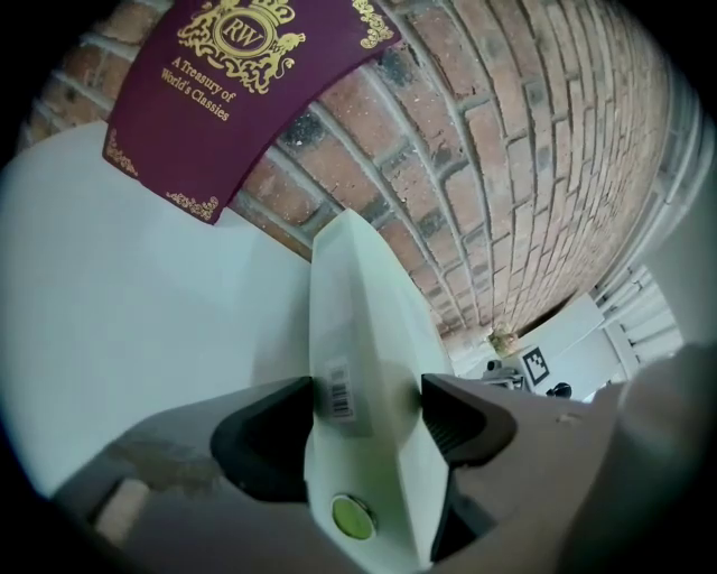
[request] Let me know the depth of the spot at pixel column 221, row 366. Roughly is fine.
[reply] The camera is 91 mm from the spot at pixel column 221, row 366.
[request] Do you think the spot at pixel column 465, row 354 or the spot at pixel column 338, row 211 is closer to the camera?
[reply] Should be the spot at pixel column 338, row 211.
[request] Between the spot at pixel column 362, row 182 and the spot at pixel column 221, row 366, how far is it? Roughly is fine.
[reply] Around 213 mm, point to point.
